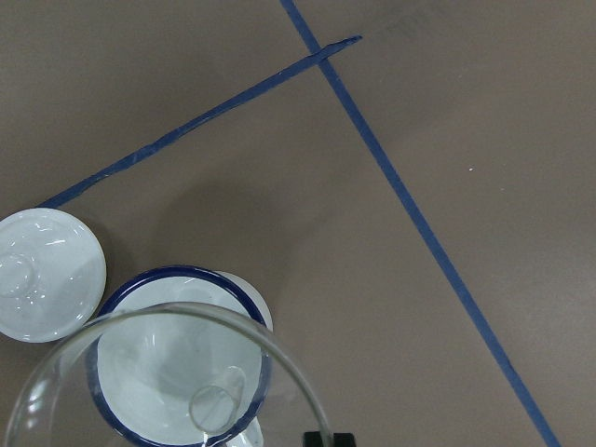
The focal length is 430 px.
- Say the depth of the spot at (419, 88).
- Its depth is about 36.6 cm.
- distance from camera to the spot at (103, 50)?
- About 37.5 cm from the camera.
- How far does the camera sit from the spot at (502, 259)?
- The depth is 35.3 cm.
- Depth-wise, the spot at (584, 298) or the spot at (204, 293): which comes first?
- Looks like the spot at (204, 293).
